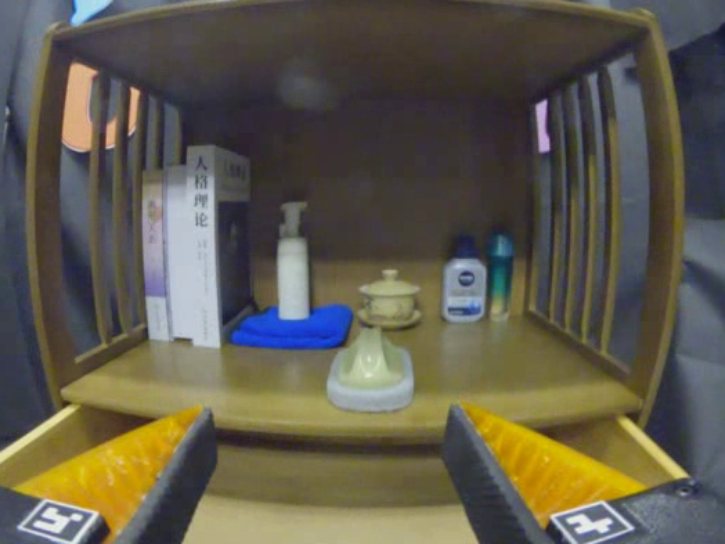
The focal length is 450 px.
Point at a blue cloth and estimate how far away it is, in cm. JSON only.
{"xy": [287, 334], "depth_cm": 53.2}
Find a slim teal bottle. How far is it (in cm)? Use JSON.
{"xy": [501, 241], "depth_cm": 61.3}
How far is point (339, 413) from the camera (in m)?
0.344
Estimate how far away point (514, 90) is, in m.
0.550
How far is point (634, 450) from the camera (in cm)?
25.7
